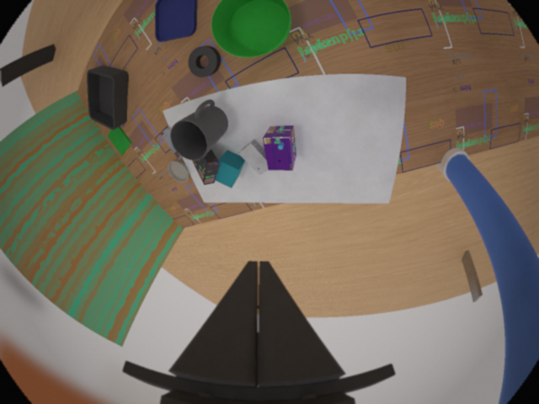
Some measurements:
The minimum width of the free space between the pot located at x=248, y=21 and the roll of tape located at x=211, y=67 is 1.5 inches.
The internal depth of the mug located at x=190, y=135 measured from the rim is 4.0 inches.
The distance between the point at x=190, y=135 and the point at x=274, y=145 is 8.2 inches.
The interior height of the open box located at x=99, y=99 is 1.8 inches.
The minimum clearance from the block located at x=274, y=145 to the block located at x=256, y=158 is 0.4 inches.
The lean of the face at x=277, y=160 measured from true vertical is 89°.
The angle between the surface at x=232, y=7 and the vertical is 8°.
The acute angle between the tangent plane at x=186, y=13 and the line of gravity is 90°.
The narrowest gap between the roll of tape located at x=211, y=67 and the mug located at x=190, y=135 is 2.2 inches.
